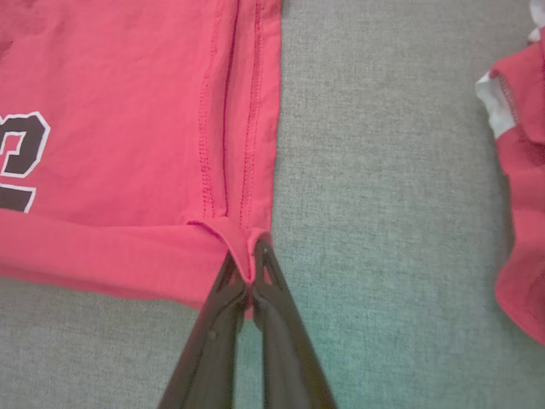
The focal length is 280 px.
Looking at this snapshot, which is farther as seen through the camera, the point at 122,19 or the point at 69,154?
the point at 122,19

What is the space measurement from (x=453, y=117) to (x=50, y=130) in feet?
0.767

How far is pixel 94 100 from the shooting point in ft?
0.551

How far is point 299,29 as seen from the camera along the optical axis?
18.4 cm

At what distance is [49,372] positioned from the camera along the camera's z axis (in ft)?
0.433

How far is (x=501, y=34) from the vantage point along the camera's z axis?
180mm

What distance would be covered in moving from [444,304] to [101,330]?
173 mm

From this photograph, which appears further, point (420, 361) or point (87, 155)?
point (87, 155)

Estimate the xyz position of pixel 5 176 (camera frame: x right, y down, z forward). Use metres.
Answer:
(-0.163, -0.018, 0.155)

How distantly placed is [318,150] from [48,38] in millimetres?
205

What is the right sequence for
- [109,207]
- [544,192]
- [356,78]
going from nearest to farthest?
[544,192] < [109,207] < [356,78]

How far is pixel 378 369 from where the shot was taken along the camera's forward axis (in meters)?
0.129

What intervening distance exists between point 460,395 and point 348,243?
0.278ft

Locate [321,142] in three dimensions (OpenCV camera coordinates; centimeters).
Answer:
(2.6, -3.3, 15.8)

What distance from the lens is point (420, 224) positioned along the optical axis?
0.145 metres

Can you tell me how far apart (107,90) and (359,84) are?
0.151 metres

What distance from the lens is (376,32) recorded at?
182 mm

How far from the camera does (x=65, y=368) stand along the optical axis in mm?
132

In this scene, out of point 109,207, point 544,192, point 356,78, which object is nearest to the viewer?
point 544,192

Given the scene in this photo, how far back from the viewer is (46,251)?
0.122m

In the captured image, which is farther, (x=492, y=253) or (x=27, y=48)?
(x=27, y=48)

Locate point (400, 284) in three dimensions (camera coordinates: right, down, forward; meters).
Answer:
(0.061, 0.039, 0.138)

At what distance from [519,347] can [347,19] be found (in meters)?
0.202
